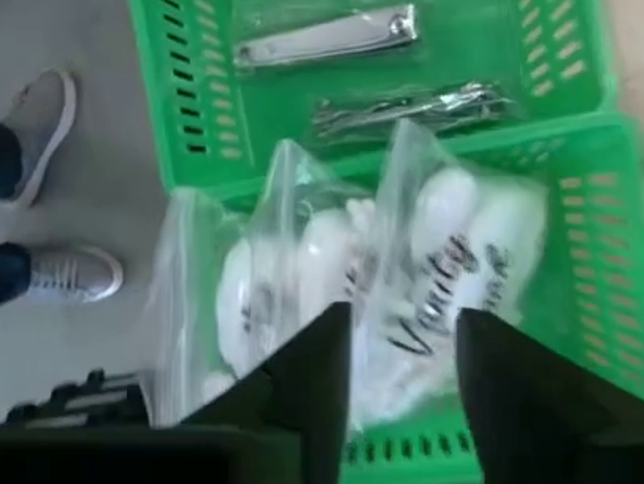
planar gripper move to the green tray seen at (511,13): Right: 5 centimeters, up: 7 centimeters.
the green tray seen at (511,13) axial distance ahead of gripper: 13 centimeters.
